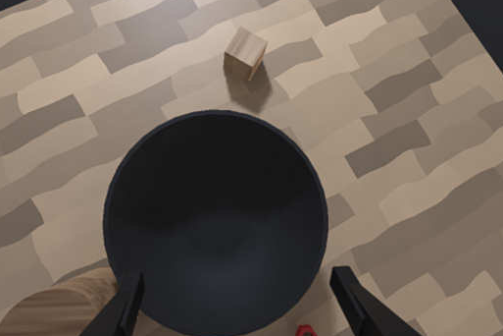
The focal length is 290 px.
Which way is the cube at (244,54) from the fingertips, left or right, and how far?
1.4 cm to the right.
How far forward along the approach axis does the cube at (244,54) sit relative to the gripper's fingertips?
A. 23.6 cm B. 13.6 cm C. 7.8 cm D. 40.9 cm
B
